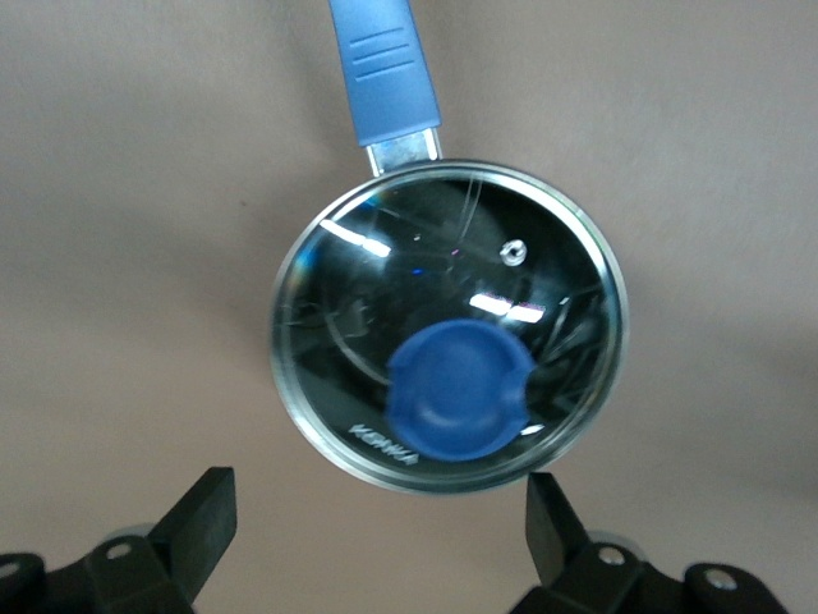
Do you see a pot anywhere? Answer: yes
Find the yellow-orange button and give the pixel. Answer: The camera can't see the yellow-orange button from here.
